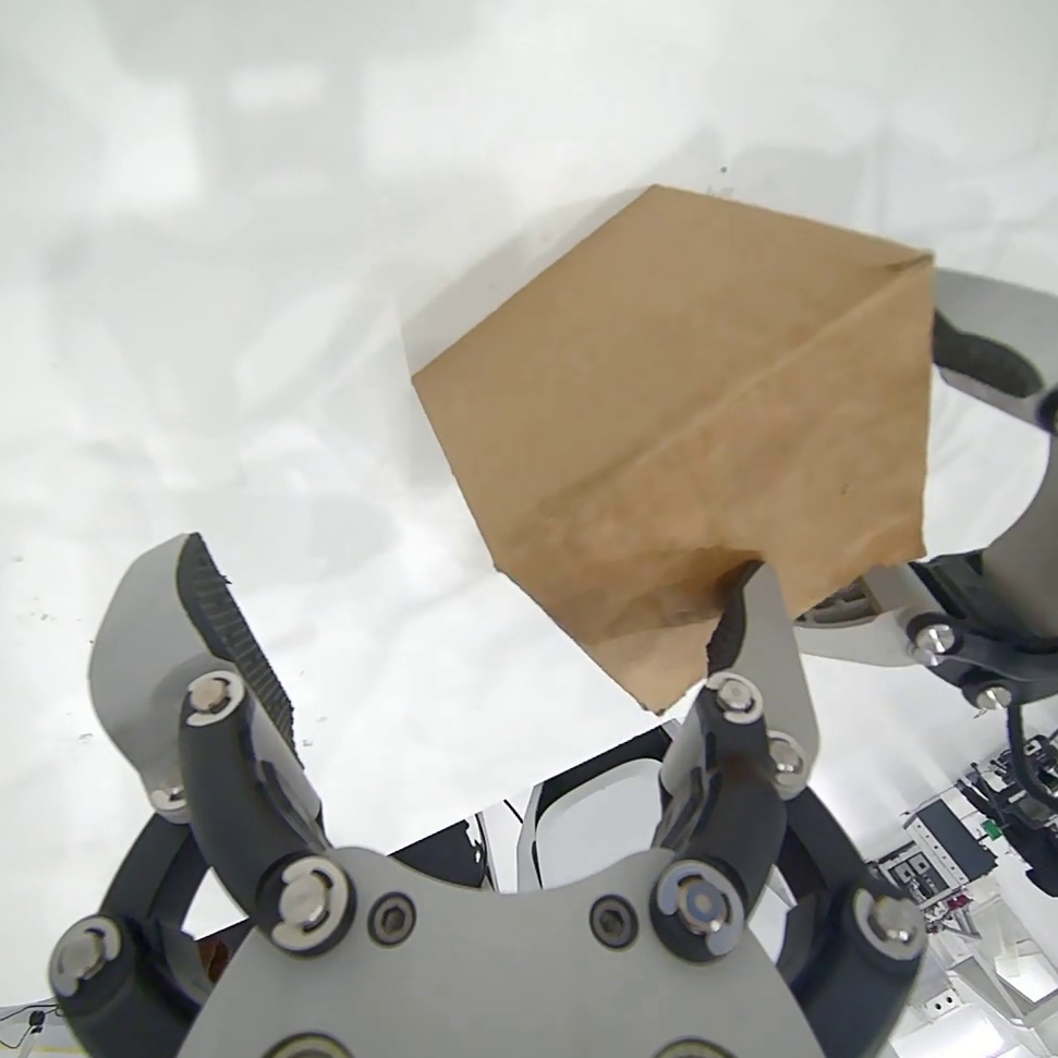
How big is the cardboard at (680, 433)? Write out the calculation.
Real size ≈ 8.6 cm
Edges: (489, 548), (931, 283)
Apparent size = √((931 − 489)² + (548 − 283)²) = 515 px
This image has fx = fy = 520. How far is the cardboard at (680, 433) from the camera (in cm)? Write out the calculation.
Depth = focal length × real size / apparent size = 520 × 8.6 / 515 = 8.7 cm
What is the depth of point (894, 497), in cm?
10.9
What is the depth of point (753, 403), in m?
0.087
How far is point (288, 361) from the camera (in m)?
0.131
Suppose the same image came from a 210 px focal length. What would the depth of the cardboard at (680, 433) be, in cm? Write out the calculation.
Depth = focal length × real size / apparent size = 210 × 8.6 / 515 = 3.5 cm
